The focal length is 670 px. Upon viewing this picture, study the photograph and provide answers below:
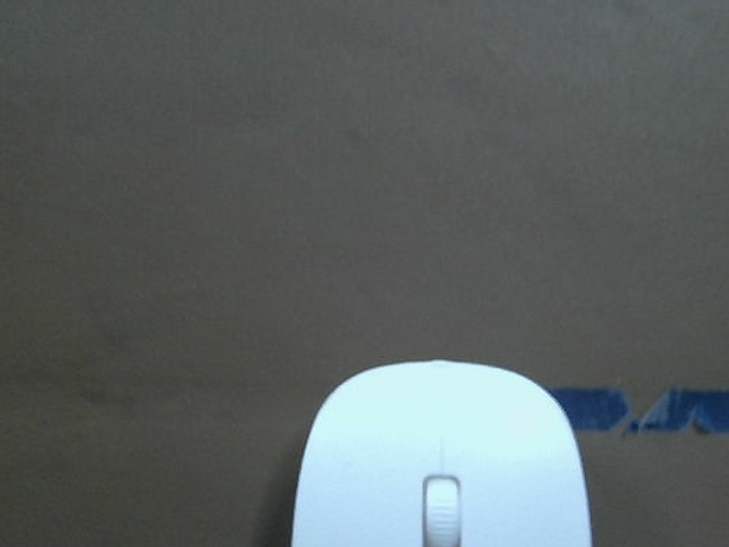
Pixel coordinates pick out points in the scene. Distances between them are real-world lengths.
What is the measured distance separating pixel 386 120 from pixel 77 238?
0.077 m

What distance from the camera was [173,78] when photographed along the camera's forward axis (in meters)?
0.156

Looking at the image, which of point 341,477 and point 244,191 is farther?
point 244,191

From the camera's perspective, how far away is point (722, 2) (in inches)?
5.86

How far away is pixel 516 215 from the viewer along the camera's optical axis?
15.3cm

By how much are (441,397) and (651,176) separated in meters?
0.074

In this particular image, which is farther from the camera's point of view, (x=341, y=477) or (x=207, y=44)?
(x=207, y=44)

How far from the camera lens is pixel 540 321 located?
0.503 ft

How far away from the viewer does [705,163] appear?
0.492 feet

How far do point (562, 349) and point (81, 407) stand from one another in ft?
0.372

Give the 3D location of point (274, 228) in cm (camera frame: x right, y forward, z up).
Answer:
(-2.1, 15.6, 1.0)

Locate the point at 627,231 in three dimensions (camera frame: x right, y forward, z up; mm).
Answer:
(60, 151, 10)

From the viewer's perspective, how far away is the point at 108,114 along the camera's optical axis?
15.7cm

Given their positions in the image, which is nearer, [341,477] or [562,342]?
[341,477]

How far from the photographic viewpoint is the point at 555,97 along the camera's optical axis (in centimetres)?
15.2

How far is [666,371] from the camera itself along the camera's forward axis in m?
0.152

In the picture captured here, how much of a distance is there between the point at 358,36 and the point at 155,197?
5.9 centimetres

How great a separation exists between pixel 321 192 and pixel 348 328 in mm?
32

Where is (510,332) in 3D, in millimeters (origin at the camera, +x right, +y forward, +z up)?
(34, 154, -14)

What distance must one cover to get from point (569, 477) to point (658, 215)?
0.068m

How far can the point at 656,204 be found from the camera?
151 millimetres
